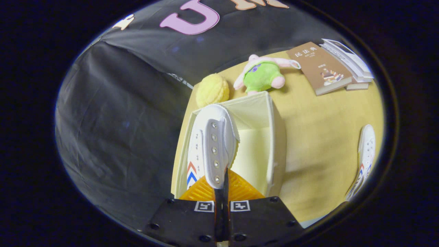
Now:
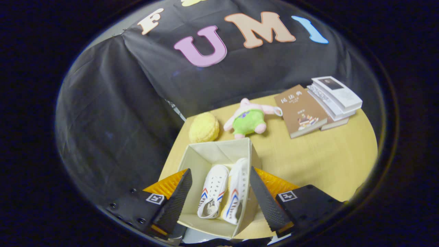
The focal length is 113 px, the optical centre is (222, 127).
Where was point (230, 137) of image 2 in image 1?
[243, 95]
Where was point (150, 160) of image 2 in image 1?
[164, 138]
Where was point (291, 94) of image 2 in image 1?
[305, 49]
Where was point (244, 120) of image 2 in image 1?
[256, 74]
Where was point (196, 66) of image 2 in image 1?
[189, 34]
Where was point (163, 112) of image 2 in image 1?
[167, 87]
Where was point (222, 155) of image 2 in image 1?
[235, 118]
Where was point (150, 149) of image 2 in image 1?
[162, 127]
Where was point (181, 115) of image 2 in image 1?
[188, 86]
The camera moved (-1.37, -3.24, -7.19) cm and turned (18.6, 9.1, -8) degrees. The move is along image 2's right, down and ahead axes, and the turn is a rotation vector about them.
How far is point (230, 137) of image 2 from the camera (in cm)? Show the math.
In image 1: (243, 95)
Lens distortion: too large to triangulate
Depth by eye ~ 52.0 cm
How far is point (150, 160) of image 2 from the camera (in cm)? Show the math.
In image 1: (164, 138)
Lens distortion: too large to triangulate
Depth by eye ~ 62.9 cm
